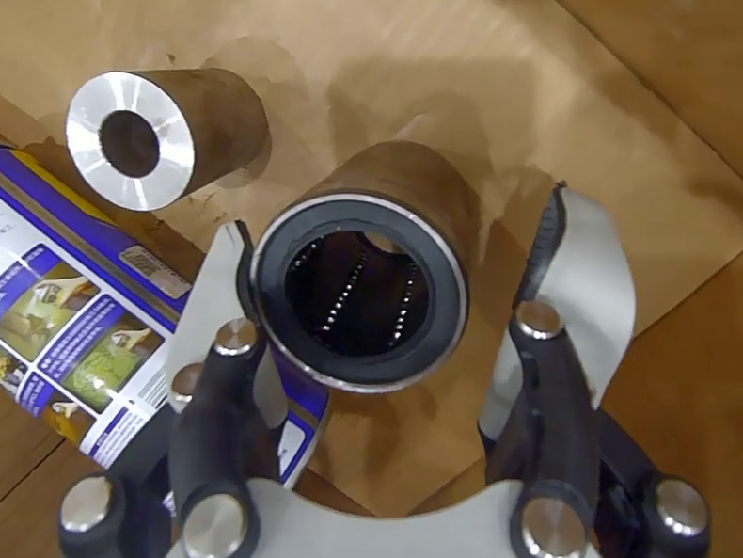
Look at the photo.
* **distance between the black bore near x=362, y=295 and the bare metal sleeve near x=161, y=137:** 7 cm
* **estimated width of the bare metal sleeve:** 4 cm
* **the bare metal sleeve z distance from camera:** 12 cm
